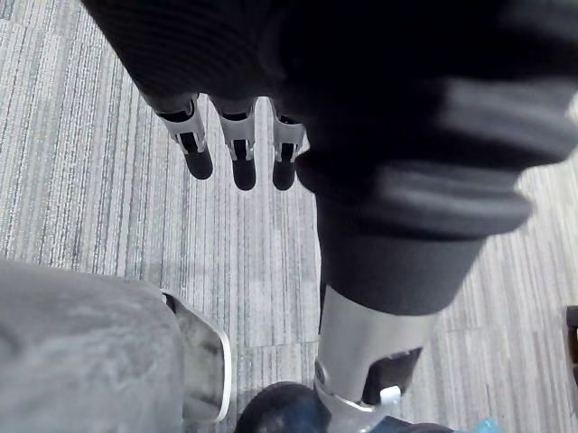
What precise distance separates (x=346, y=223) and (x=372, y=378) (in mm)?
55

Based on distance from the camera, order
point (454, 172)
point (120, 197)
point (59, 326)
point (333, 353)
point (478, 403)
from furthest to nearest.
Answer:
point (478, 403) > point (120, 197) > point (59, 326) > point (333, 353) > point (454, 172)

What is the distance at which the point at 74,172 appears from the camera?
34.7 cm

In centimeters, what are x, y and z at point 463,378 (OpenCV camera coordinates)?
(37.8, 34.1, 60.5)

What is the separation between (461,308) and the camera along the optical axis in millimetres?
652

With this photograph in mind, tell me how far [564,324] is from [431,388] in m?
0.729

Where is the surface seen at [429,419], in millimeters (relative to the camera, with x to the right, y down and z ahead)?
(266, 382, 536)

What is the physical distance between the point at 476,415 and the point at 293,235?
1.937 ft

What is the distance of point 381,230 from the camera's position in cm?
6.2

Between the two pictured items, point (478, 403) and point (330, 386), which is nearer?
point (330, 386)

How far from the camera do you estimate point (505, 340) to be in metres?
0.716

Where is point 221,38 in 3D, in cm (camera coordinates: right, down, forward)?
(-1.7, -4.3, 6.2)

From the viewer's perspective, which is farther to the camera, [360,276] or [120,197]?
[120,197]

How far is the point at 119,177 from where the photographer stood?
0.369 metres

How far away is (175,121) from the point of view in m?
0.126

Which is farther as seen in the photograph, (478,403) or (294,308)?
(478,403)

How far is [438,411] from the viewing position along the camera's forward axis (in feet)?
1.803

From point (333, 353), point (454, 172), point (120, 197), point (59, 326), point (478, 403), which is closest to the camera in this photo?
point (454, 172)

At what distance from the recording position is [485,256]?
29.33 inches

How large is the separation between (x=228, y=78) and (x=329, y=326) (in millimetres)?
78

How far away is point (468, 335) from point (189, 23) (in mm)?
789

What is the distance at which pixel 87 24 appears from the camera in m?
0.389
